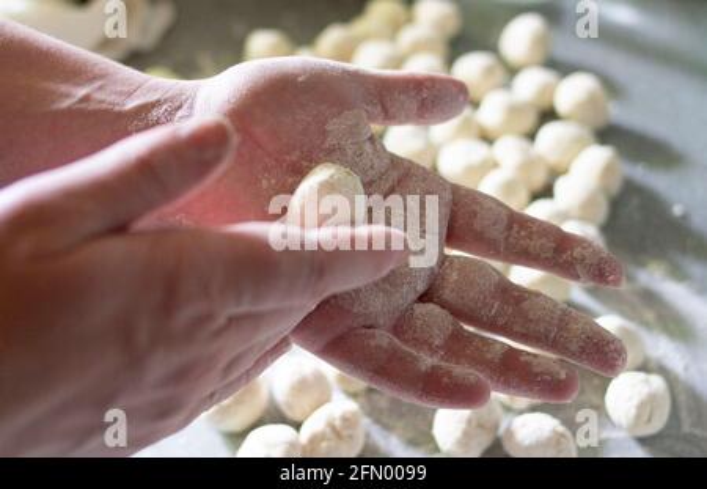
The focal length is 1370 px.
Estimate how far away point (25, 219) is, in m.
0.372
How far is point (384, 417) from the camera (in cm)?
53.9
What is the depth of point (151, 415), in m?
0.422
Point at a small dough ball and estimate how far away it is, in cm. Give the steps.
Position in the image: (538, 437)
Endpoints: (503, 433), (574, 442)
Span in the image = sqrt((574 - 503)**2 + (442 - 433)**2) = 72 px
Physical span ~ 2.7 cm
Distance = focal length * physical span / span in the image = 1370 * 2.7 / 72 = 51.4 cm
